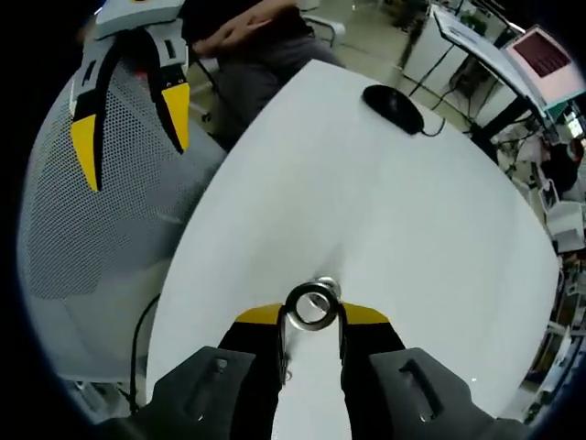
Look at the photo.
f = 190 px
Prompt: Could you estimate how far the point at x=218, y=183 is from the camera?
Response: around 235 mm

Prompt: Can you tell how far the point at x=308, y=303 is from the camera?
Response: around 208 mm

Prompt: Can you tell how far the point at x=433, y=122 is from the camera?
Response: around 264 mm

